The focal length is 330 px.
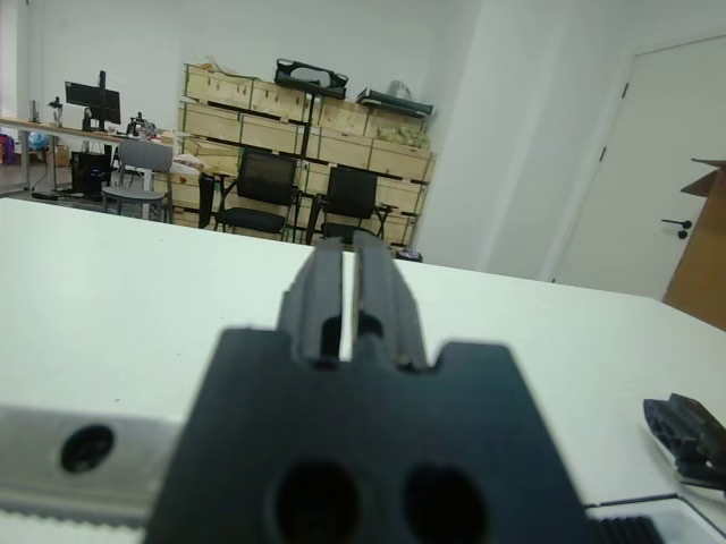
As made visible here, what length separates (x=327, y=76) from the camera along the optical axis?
2745 millimetres

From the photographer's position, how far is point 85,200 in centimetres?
325.7

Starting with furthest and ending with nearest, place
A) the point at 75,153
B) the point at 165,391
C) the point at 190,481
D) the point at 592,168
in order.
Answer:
the point at 75,153 → the point at 592,168 → the point at 165,391 → the point at 190,481

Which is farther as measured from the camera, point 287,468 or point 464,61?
point 464,61

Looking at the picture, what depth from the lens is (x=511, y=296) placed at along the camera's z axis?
60.2 cm

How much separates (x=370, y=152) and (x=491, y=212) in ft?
3.694

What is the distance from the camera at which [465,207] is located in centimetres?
274.5

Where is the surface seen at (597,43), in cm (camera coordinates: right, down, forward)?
(174.4, -160.6, 226.3)

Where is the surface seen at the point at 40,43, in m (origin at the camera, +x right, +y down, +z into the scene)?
(-3.053, -2.305, 3.176)

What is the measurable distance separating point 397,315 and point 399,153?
296.4cm

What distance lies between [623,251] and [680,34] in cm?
129.7

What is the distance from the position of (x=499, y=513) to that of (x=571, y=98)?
309.4cm

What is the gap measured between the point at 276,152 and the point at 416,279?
2.666 meters

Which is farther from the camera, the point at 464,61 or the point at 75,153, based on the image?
the point at 75,153

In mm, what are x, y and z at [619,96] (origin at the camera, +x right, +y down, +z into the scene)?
(1885, -1224, 2256)

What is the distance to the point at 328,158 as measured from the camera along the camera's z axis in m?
2.949

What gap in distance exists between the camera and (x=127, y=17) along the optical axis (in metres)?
3.136

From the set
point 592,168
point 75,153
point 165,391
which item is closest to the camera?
point 165,391

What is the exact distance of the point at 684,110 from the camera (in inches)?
71.48

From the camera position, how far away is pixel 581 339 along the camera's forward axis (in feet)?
1.530

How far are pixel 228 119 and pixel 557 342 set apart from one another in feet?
10.137

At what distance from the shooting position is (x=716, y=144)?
1.644 meters

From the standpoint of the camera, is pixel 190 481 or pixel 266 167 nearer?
pixel 190 481
